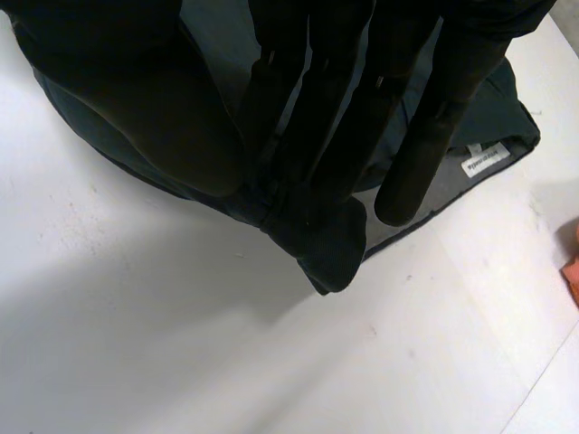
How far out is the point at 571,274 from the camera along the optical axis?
352 millimetres

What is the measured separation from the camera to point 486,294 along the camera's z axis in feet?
1.002

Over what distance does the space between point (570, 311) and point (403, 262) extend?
0.210 meters

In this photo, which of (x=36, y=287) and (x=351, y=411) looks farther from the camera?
(x=351, y=411)

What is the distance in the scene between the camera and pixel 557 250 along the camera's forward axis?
372mm

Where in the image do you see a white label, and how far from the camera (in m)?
(484, 163), 0.367 m

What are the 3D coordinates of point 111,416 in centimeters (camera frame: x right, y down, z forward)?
(-8.4, 9.7, 17.0)

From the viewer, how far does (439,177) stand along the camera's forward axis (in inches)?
12.96

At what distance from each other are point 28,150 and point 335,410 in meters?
0.231

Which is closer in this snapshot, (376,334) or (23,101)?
(23,101)

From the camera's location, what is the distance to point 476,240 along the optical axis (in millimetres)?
324

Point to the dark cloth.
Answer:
(330, 239)

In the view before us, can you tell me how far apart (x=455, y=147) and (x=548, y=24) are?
44.0cm

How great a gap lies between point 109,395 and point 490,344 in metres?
0.279

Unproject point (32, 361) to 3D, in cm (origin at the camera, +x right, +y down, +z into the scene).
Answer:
(-11.9, 6.9, 16.4)

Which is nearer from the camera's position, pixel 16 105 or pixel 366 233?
pixel 16 105

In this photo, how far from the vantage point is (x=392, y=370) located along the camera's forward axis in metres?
0.241

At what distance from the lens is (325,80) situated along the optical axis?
0.135m

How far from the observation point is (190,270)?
208mm
